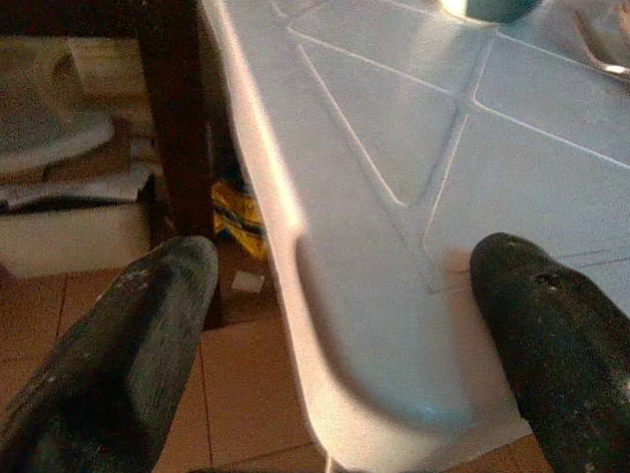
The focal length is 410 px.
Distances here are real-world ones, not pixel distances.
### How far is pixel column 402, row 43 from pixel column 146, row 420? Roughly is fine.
around 9 inches

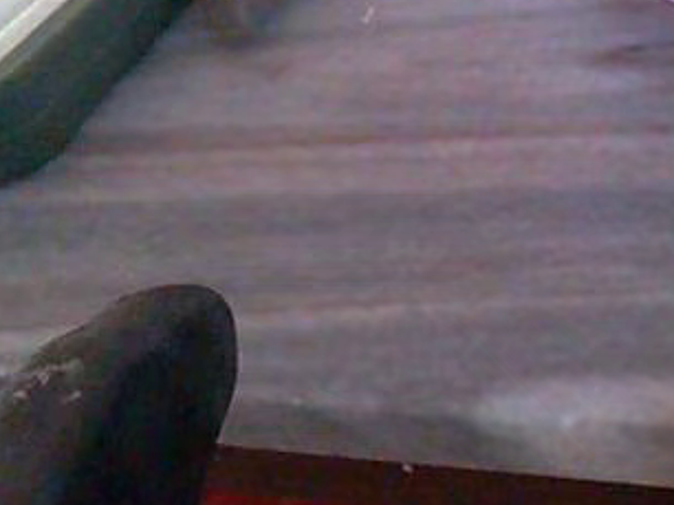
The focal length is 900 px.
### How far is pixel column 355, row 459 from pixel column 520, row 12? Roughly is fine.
around 6 inches

